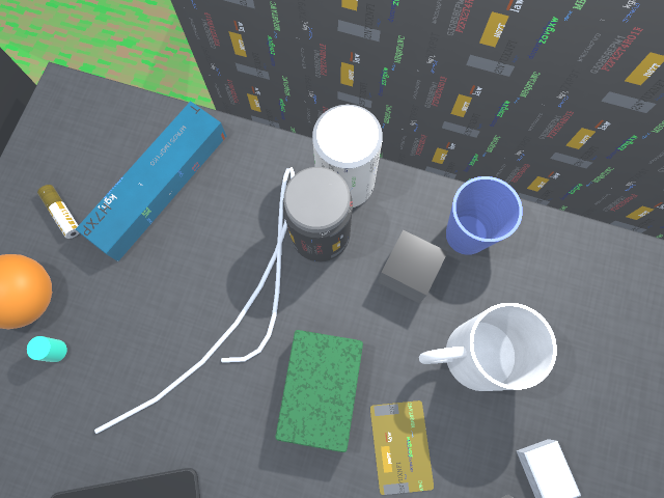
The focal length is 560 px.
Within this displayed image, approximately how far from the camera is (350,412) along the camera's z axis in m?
0.540

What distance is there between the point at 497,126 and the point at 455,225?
1.762 ft

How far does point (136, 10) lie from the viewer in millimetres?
1676

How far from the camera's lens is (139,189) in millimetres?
604

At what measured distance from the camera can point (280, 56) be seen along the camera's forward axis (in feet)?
3.343

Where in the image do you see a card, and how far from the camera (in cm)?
[402, 447], 56.8 cm

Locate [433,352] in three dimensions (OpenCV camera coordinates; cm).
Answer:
(9.1, 9.3, 50.8)

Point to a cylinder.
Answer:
(46, 349)

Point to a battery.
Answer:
(58, 211)

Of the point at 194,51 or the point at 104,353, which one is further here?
the point at 194,51

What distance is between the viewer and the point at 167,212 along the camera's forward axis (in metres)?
0.635

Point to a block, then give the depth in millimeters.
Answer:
(412, 267), 565 millimeters

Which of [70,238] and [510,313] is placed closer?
[510,313]

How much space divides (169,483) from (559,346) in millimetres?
423

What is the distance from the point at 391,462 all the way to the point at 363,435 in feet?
0.124

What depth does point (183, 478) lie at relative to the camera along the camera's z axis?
0.554 metres

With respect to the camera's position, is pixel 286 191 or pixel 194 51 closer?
pixel 286 191

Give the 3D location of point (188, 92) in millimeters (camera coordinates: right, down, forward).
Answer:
(-413, -449, 1603)

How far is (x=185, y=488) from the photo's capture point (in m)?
0.552

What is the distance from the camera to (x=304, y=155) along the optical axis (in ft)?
2.141

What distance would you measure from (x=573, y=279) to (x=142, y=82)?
1.387 meters
